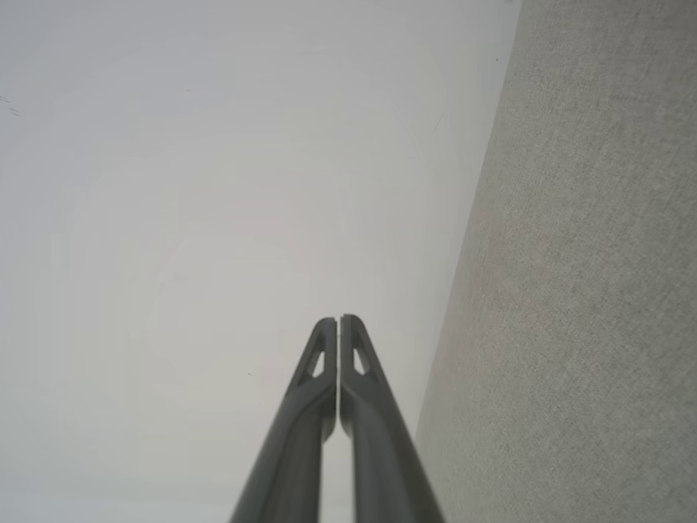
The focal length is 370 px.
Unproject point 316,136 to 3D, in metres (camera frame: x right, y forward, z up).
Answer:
(-0.046, 0.537, 0.182)

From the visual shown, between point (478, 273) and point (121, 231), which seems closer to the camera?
point (478, 273)

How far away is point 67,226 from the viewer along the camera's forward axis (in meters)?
0.558

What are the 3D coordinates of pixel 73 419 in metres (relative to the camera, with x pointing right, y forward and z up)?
(-0.578, 0.736, -0.331)

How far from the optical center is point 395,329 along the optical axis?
2.317 ft

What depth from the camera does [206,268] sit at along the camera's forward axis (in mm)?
591

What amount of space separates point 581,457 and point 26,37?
71.2cm

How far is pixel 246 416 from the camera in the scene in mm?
724

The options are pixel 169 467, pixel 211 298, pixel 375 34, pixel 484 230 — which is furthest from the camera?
pixel 169 467

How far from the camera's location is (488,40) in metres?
0.489

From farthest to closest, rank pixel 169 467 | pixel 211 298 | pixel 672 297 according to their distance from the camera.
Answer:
pixel 169 467, pixel 211 298, pixel 672 297

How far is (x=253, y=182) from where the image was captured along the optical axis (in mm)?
556

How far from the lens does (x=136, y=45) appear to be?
46.5 centimetres

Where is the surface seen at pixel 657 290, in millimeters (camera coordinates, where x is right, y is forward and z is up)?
(132, 162, -12)

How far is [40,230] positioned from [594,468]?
0.731 m

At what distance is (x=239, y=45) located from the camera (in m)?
0.479

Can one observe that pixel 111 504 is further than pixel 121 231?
Yes

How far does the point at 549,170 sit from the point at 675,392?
149 mm

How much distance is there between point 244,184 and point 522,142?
395 millimetres

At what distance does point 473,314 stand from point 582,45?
0.232 meters

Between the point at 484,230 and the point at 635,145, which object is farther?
the point at 484,230

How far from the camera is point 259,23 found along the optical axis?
1.543 ft

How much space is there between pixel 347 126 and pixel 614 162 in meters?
0.397
